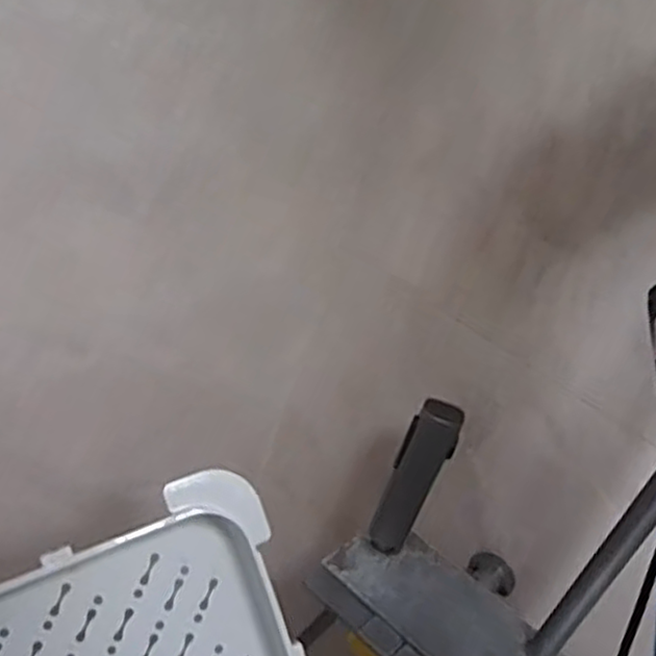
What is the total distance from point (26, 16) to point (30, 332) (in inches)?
7.92

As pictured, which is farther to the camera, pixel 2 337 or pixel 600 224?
pixel 600 224

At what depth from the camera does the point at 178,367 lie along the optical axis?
650 mm

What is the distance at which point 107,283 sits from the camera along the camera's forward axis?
0.534m

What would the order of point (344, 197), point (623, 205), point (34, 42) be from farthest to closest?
point (344, 197)
point (623, 205)
point (34, 42)

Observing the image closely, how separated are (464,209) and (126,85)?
1.003 feet

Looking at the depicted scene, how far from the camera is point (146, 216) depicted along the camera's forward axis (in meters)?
0.528

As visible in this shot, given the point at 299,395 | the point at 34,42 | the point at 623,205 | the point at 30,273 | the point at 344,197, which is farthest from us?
the point at 299,395

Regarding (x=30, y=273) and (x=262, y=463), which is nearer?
(x=30, y=273)

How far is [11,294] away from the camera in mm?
478

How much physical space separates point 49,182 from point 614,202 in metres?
0.397

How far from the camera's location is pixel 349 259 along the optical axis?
2.345ft

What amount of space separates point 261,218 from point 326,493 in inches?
13.43

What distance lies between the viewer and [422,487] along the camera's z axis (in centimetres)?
62.4

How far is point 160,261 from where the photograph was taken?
56.5cm

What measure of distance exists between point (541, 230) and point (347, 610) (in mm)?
343

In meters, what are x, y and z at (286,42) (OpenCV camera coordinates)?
(-0.030, -0.199, 0.545)

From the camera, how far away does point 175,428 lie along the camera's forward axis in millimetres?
688

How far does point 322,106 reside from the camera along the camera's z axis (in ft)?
2.019

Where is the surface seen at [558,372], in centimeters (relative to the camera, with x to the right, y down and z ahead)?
(19.1, 3.8, 62.9)

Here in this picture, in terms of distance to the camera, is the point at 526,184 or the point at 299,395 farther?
the point at 299,395

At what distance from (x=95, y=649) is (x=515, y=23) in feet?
1.724

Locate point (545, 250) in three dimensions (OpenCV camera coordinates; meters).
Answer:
(0.173, -0.060, 0.612)
